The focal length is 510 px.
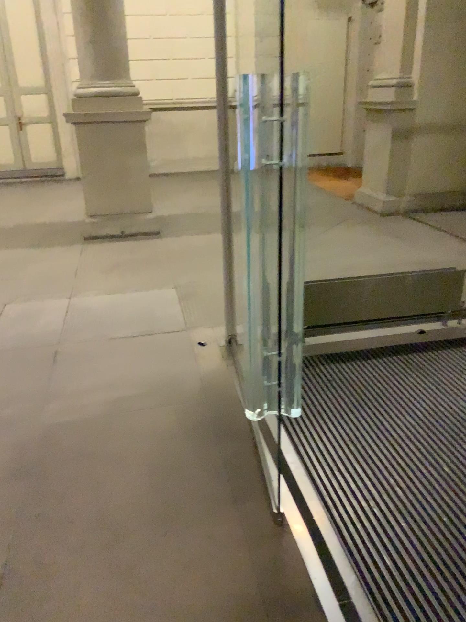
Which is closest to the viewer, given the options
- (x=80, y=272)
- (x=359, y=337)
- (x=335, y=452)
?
(x=335, y=452)

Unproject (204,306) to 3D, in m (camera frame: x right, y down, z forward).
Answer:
(-0.22, 0.01, 3.94)

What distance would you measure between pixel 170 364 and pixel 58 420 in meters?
0.75

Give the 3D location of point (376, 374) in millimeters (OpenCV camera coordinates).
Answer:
(824, 399, 2938)

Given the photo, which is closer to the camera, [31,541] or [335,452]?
[31,541]

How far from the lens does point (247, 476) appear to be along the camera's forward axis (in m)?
2.17

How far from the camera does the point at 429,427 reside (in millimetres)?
2439

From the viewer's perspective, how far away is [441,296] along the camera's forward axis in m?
3.38

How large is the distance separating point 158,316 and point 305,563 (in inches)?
91.8

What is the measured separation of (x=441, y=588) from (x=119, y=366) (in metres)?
2.04

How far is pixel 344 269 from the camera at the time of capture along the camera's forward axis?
462 centimetres

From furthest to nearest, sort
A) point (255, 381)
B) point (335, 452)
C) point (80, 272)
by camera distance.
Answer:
point (80, 272) > point (335, 452) > point (255, 381)

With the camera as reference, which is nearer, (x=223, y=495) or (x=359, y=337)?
(x=223, y=495)

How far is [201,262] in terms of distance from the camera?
4918 millimetres

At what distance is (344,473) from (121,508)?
0.93 meters

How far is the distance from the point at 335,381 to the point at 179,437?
95 cm

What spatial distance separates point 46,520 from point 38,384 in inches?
43.3

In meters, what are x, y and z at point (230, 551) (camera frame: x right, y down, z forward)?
(0.00, 0.87, 1.81)

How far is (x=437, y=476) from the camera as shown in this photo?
83.7 inches

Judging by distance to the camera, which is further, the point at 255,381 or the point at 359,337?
the point at 359,337

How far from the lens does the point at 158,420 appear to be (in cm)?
256

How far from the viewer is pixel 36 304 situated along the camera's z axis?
4070mm

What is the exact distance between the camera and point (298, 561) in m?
1.77
